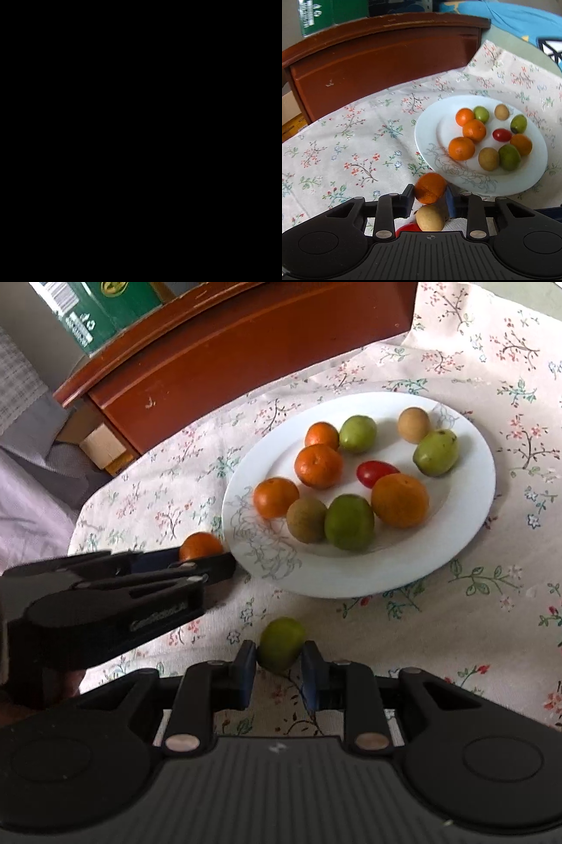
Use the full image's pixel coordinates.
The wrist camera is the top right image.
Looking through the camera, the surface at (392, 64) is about 11.7in away.
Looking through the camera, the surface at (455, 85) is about 13.9in away.
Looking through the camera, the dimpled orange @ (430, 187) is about 5.6in away.
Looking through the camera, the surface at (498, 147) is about 8.4in away.
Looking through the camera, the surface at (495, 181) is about 6.7in away.
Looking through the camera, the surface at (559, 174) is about 6.9in away.
